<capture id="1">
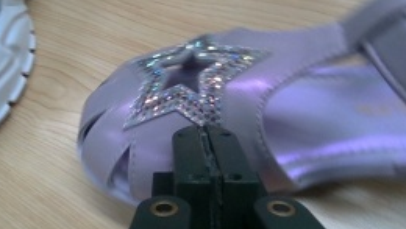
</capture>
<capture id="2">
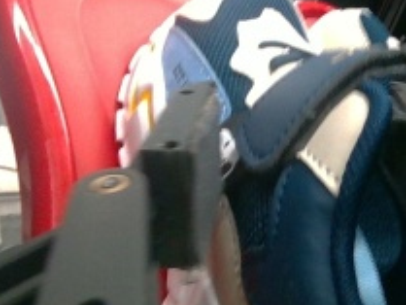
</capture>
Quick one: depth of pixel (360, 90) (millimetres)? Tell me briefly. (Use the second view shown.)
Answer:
The range from the camera to pixel (360, 90) is 95 mm.
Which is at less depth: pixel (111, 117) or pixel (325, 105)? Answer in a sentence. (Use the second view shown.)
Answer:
Out of pixel (111, 117) and pixel (325, 105), closest to the camera is pixel (325, 105).
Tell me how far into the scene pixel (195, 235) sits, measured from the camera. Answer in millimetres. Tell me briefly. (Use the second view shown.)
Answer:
Pixel (195, 235) sits 88 mm from the camera.
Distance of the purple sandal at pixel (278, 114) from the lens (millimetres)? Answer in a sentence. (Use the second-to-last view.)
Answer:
Seen from the camera, the purple sandal at pixel (278, 114) lies at a depth of 107 mm.
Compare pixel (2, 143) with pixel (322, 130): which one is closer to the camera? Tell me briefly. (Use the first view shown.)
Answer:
Depth-wise, of pixel (2, 143) and pixel (322, 130), the nearer is pixel (322, 130).
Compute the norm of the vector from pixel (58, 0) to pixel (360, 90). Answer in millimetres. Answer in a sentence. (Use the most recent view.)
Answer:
Measured point to point, pixel (58, 0) and pixel (360, 90) are 146 mm apart.
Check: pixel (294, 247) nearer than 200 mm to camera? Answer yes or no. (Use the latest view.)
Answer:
Yes
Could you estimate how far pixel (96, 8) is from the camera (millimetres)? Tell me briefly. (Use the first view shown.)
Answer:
The camera's distance to pixel (96, 8) comes out to 205 mm.
